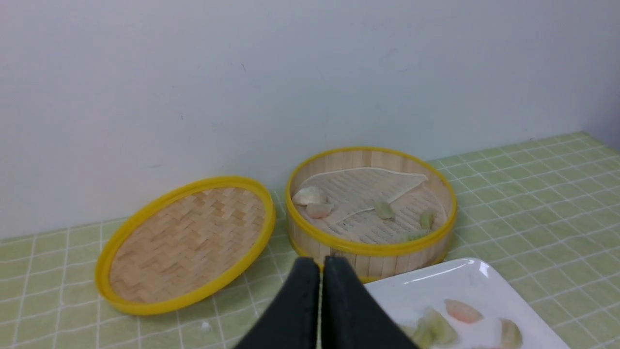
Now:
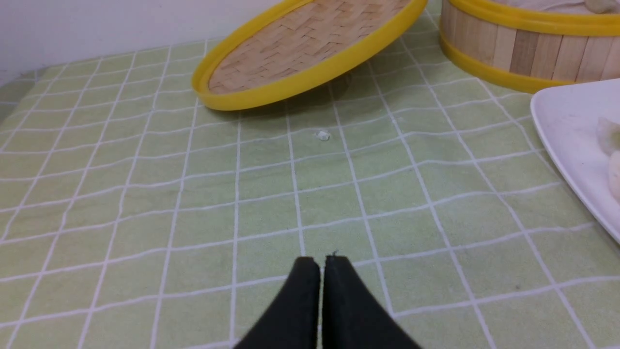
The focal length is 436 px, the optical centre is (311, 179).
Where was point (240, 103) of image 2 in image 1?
[141, 312]
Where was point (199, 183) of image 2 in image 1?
out of view
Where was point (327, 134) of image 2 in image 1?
[209, 326]
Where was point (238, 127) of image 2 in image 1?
[137, 321]
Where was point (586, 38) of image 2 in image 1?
[369, 256]
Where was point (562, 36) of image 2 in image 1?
[355, 255]
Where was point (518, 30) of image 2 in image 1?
[331, 247]
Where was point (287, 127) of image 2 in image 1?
[177, 319]
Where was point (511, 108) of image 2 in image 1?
hidden
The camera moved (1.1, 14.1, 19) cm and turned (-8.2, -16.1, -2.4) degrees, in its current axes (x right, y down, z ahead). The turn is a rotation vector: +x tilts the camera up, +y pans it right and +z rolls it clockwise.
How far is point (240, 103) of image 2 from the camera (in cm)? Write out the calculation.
Match in image 1: (141, 312)
Lens distortion: small
Corrected for the turn = (141, 312) rotated by (8.2, 16.1, 2.4) degrees = (271, 236)
Disparity in y = 236 - 103 = 133 px
Pixels from centre = 236 - 179 = 57 px
Depth = (focal length * move down - pixels from centre * move ahead) / disparity = (436 * 14.1 - 57 * 19) / 133 = (6147.6 - 1083) / 133 = 5064.6 / 133 = 38.1 cm
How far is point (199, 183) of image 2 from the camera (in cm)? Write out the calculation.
Match in image 1: out of view, so can't triangulate
Depth by eye: about 36.9 cm
